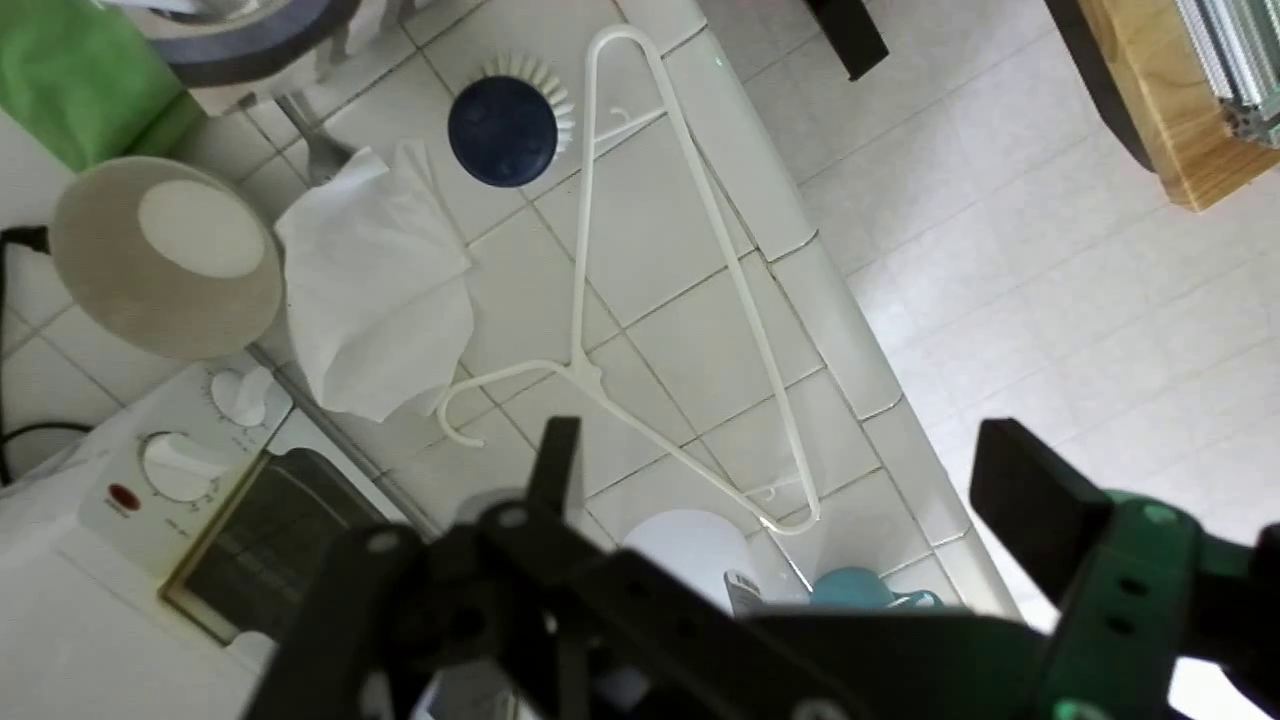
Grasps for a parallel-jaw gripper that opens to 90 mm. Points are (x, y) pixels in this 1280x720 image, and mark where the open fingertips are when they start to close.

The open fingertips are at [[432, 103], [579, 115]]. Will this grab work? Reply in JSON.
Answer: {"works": true}

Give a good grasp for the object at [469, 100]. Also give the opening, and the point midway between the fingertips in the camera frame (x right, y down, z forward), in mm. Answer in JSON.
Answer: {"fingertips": [[443, 81], [566, 168]], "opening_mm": 80, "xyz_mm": [-76, -132, 411]}

